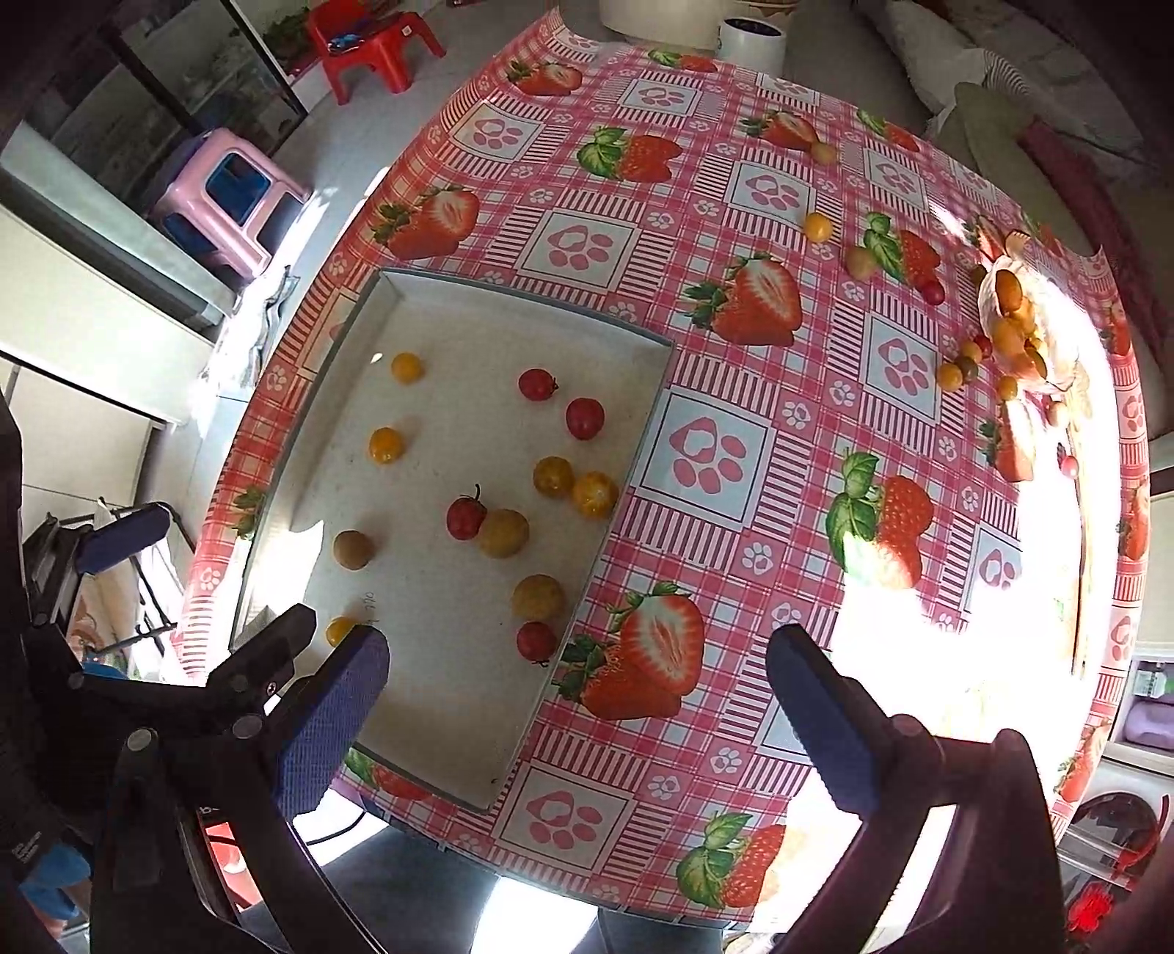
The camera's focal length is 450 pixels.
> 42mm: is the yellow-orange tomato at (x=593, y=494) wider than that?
no
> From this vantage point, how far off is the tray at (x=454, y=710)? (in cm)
Around 24.6cm.
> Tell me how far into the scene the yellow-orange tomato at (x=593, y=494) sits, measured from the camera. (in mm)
About 237mm.
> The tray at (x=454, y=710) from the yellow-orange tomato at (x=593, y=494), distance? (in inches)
It comes to 6.1in.
